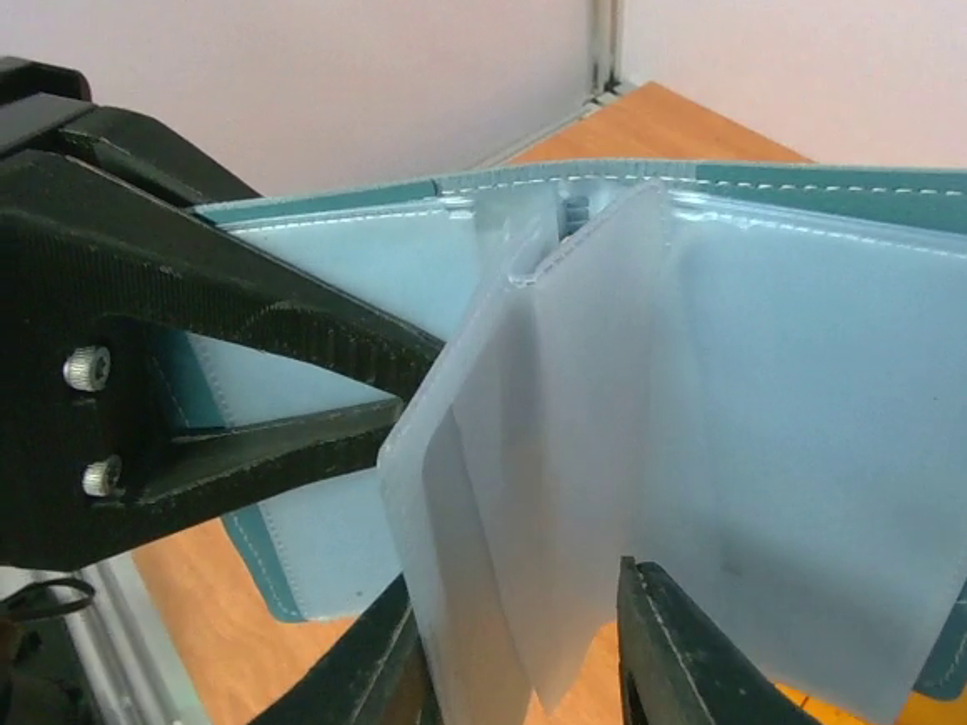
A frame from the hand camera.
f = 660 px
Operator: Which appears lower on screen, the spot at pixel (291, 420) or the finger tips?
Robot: The finger tips are lower in the frame.
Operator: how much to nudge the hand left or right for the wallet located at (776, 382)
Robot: About 0.036 m right.
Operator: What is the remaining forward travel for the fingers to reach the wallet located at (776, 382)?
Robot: 0.016 m from the fingertips.
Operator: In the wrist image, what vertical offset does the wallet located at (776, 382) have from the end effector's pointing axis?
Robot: 0.027 m up in the wrist view.
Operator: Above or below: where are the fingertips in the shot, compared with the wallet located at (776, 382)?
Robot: The fingertips appear below the wallet located at (776, 382) in the shot.
